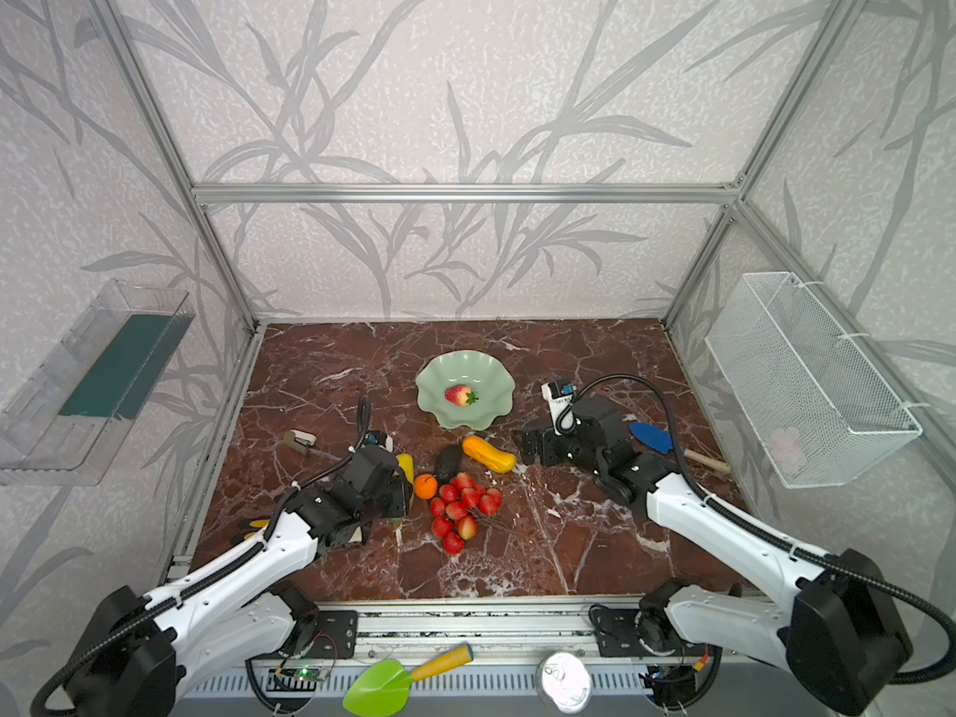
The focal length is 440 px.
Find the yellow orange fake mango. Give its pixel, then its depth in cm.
(502, 462), 92.4 cm
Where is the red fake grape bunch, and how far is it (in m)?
(459, 504), 0.839 m
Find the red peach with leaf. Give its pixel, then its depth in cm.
(462, 396), 102.9 cm
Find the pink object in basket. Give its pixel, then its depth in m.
(784, 444), 0.752 m
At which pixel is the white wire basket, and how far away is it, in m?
(797, 404), 0.813 m
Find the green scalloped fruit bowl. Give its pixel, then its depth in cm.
(487, 377), 108.3 cm
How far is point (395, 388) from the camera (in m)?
1.096
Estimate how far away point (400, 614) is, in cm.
78.6
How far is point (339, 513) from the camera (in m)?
0.586
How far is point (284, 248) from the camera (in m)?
1.092
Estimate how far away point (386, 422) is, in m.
1.032
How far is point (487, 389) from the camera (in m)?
1.069
